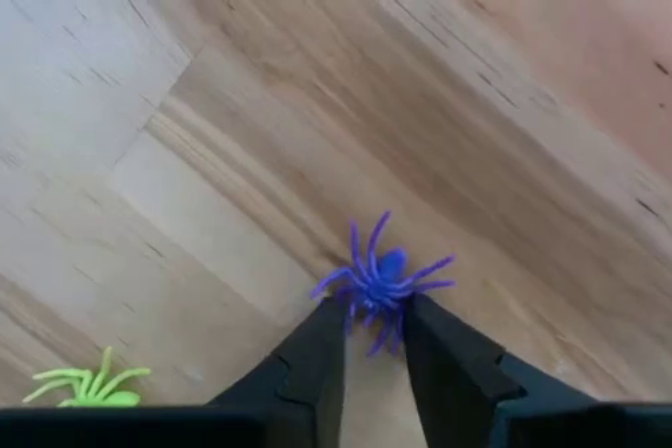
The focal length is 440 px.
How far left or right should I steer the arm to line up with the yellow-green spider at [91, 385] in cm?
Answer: Left: 7.5 centimeters
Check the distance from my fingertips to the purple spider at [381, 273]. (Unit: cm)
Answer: Around 1.1 centimeters
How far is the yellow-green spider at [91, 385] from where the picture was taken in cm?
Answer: Around 11.2 centimeters
